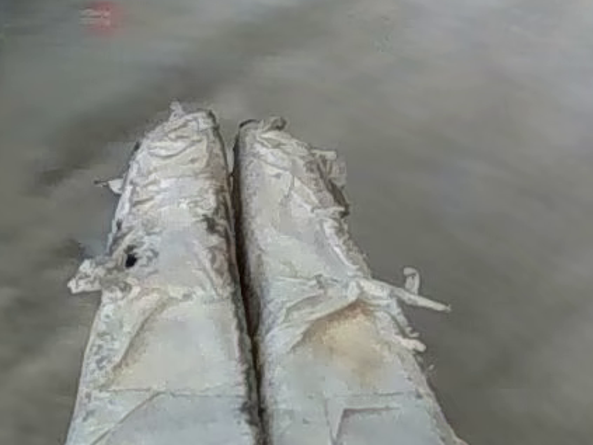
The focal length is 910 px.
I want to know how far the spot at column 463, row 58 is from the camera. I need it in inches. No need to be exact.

Approximately 41 in.

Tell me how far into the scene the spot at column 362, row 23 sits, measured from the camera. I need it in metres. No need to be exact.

About 1.09 m.

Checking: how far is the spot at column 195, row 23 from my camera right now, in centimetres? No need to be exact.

It's 109 cm away.

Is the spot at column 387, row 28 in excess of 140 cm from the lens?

no

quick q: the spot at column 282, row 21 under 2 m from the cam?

yes

